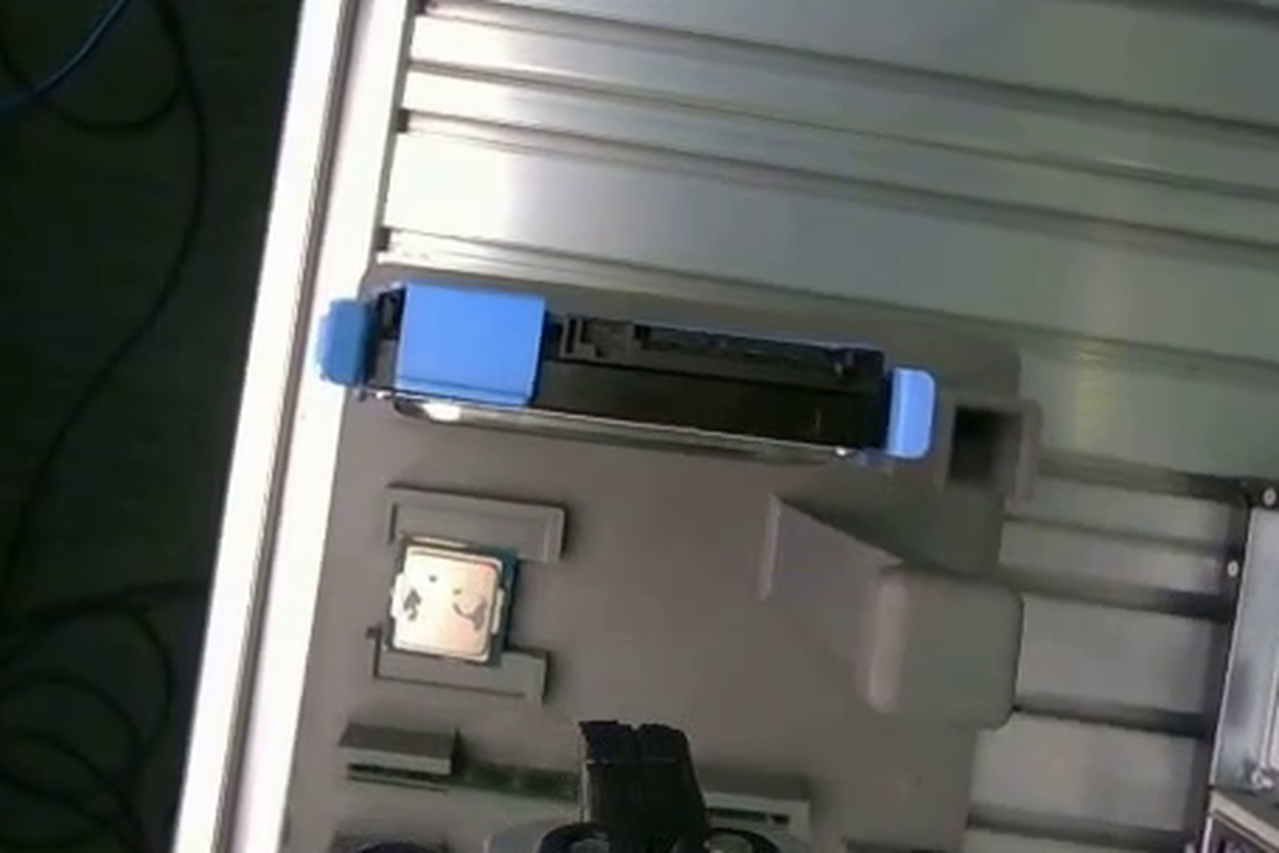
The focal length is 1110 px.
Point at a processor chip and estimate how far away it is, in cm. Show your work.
Position in the image: (450, 590)
Opposite edges: (394, 594), (502, 610)
Size in pixels = sqrt((502 - 394)^2 + (610 - 594)^2) = 109 px
Real size: about 3.4 cm
Depth = focal length * real size / size in pixels = 1110 * 3.4 / 109 = 34.6 cm
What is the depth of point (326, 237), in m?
0.371
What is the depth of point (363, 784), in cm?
35.5
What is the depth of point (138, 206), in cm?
116.7
